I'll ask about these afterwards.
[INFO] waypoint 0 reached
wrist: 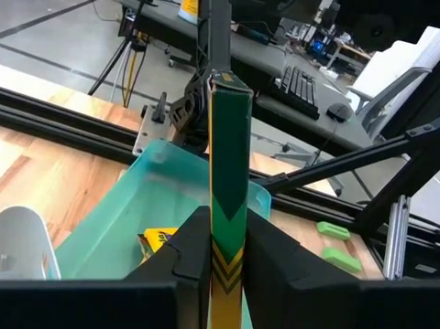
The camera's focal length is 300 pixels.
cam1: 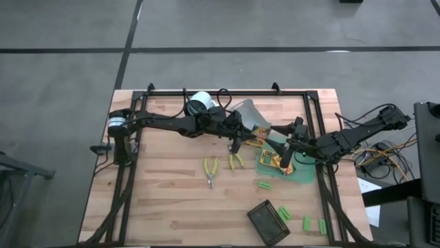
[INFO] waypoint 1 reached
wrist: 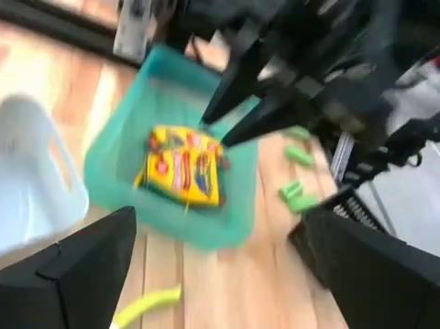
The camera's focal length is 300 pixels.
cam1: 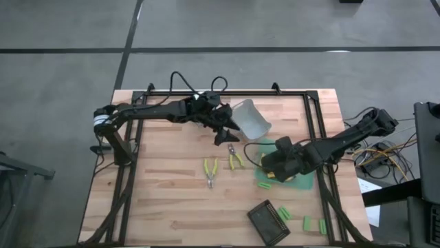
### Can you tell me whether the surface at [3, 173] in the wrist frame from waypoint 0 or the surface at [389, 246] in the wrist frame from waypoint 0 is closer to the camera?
surface at [3, 173] in the wrist frame from waypoint 0

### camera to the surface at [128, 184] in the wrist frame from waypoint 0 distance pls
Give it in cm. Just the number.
38.8

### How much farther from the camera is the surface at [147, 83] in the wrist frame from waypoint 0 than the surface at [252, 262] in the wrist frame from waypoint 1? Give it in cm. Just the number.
237.7

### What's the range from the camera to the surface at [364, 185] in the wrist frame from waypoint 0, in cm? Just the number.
293.7

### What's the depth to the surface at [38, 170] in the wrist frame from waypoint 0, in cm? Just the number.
36.3

